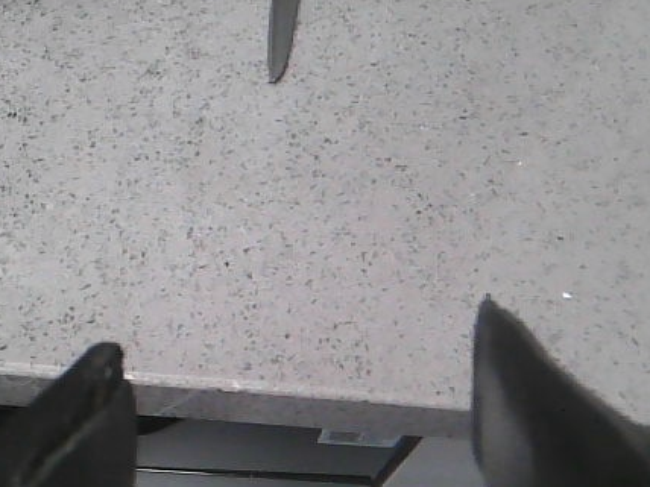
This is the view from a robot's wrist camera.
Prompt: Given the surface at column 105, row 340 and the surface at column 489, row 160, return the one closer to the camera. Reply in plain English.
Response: That would be the surface at column 105, row 340.

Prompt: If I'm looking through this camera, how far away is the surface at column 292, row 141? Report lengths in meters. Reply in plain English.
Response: Estimated at 0.327 metres.

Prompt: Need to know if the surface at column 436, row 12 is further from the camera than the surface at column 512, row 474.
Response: yes

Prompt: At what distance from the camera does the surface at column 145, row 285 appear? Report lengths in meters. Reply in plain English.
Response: 0.285 metres, roughly.

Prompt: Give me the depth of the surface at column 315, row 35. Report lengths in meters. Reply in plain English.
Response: Around 0.361 metres.

